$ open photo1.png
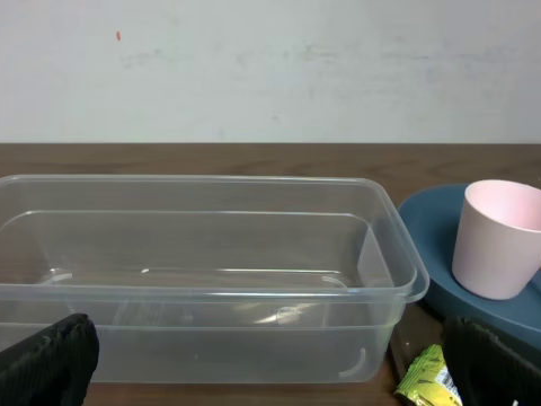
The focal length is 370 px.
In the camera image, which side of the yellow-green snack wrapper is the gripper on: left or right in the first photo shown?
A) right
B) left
B
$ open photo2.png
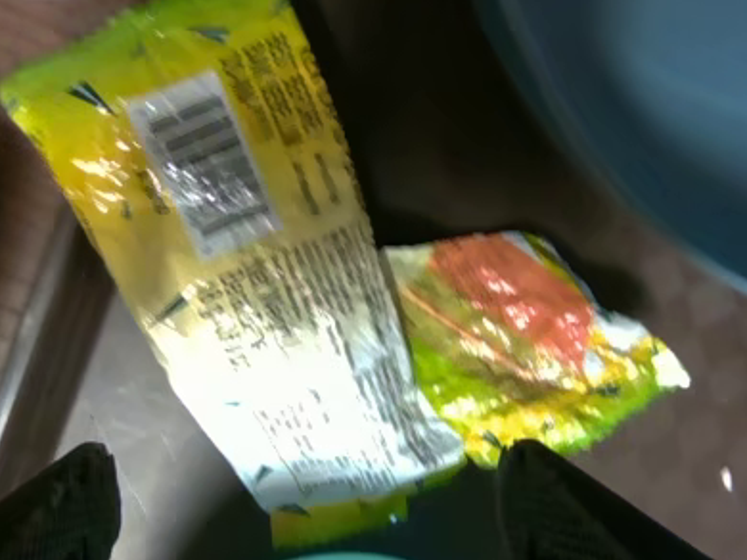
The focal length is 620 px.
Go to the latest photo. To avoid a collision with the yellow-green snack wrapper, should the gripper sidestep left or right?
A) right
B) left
A
